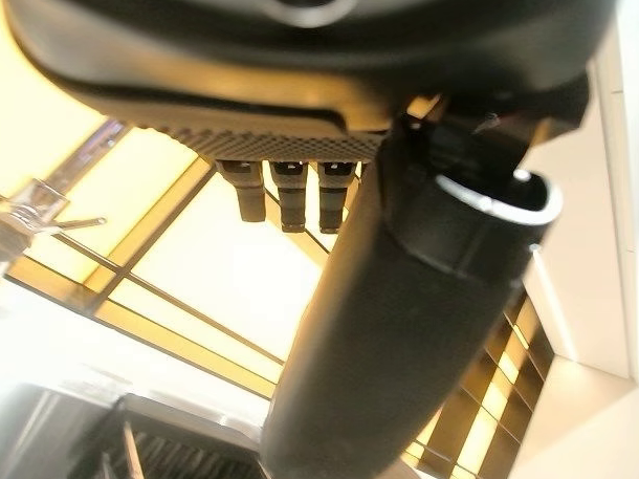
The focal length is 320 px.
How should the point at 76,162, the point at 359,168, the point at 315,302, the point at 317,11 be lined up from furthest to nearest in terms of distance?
the point at 76,162 → the point at 359,168 → the point at 315,302 → the point at 317,11

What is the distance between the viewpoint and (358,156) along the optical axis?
0.077m

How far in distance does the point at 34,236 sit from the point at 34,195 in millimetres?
48

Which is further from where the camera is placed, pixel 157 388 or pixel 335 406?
pixel 157 388

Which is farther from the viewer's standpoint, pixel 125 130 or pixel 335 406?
pixel 125 130

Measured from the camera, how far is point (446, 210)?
4.8 cm

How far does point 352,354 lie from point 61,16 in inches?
2.63

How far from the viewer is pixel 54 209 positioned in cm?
31.2

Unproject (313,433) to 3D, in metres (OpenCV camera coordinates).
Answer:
(-0.001, 0.047, 0.077)

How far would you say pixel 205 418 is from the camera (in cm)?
40.1

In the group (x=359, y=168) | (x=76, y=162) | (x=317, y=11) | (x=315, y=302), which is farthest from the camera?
(x=76, y=162)

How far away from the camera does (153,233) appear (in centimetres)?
49.9

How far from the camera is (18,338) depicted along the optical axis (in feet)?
0.942

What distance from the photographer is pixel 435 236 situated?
1.94 inches

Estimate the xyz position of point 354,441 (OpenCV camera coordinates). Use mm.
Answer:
(8, 47, 73)

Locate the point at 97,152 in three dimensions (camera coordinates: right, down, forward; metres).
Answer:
(-0.223, -0.087, 0.336)

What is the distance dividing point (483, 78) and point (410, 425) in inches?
2.62

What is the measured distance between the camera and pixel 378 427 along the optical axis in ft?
0.225

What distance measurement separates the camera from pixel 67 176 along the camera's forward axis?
0.327 metres

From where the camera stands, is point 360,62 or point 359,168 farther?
point 359,168

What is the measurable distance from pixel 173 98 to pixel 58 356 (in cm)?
36.5

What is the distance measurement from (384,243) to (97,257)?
523 mm
